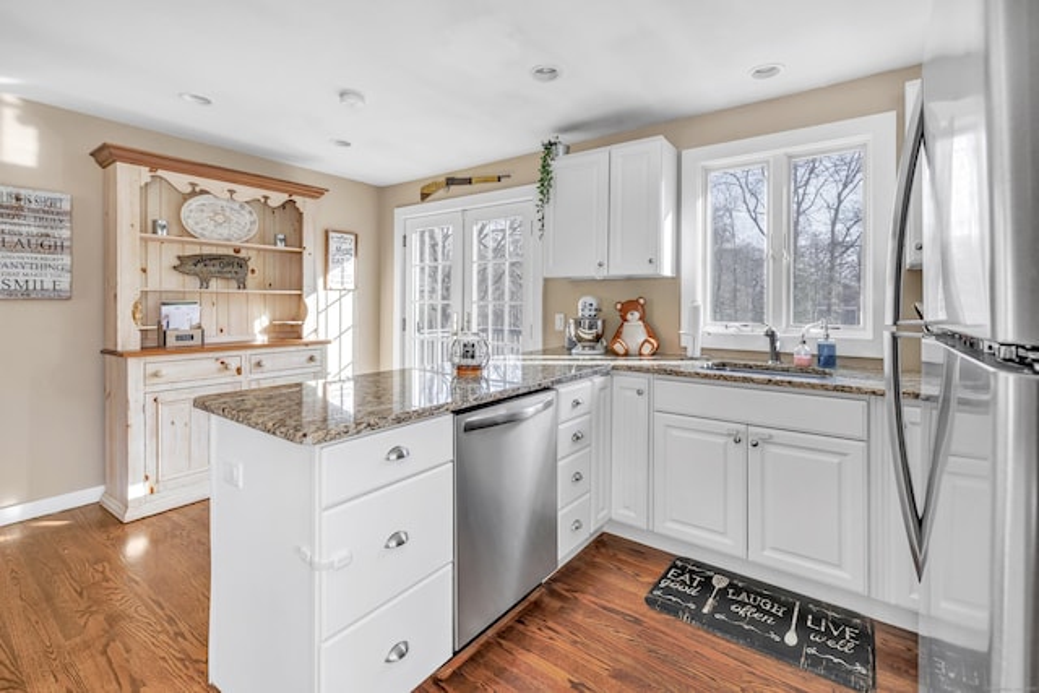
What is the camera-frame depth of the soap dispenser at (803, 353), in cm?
272.9
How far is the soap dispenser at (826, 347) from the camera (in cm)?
267.0
